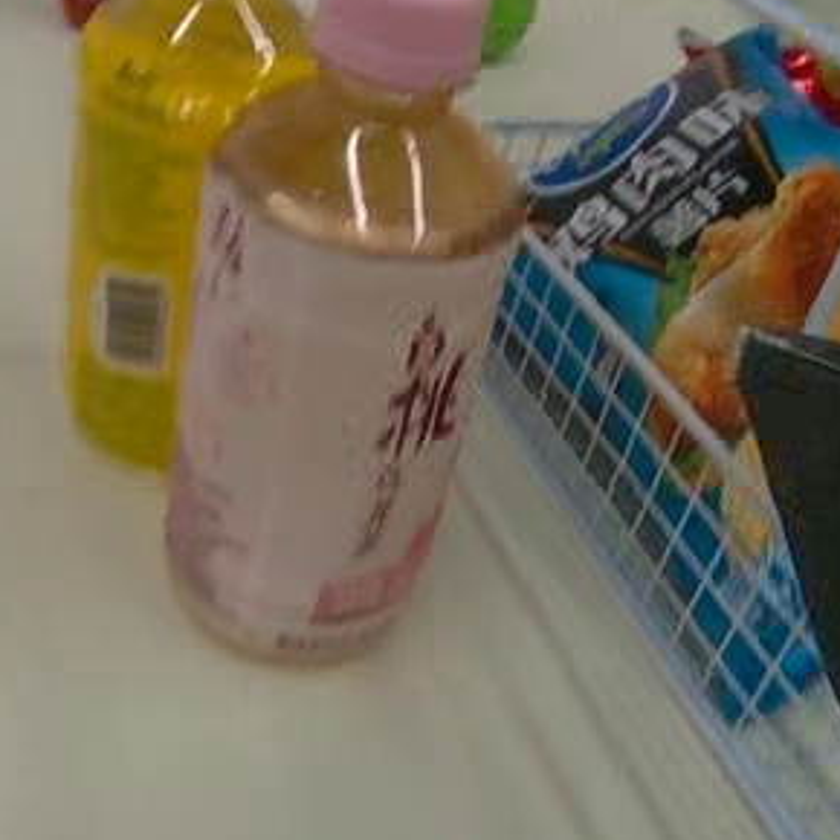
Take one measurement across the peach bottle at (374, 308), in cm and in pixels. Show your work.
Actual size ≈ 5.8 cm
Edges: (194, 278), (491, 328)
Size in the image = sqrt((491 - 194)^2 + (328 - 278)^2) = 301 px
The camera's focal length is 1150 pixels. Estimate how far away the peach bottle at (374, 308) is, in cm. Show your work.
Depth = focal length * actual size / size in the image = 1150 * 5.8 / 301 = 22.2 cm
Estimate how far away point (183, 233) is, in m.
0.26
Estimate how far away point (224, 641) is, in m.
0.26
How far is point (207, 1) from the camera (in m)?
0.25
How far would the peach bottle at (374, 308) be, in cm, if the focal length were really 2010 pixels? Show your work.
Depth = focal length * actual size / size in the image = 2010 * 5.8 / 301 = 38.7 cm
